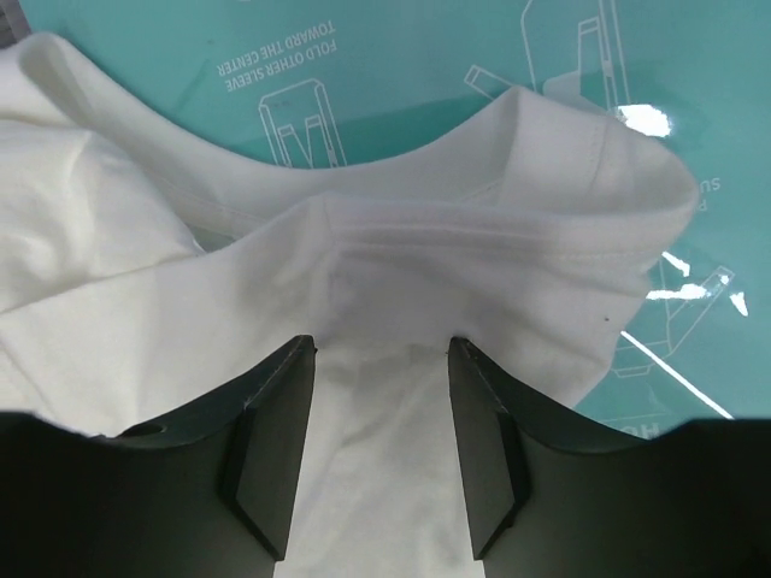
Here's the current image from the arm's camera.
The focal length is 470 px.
**Question:** Looking down the gripper's axis, how far ahead of the tips is the white t-shirt at (133, 278) in cm?
**Answer:** 2.1

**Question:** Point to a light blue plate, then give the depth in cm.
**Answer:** not found

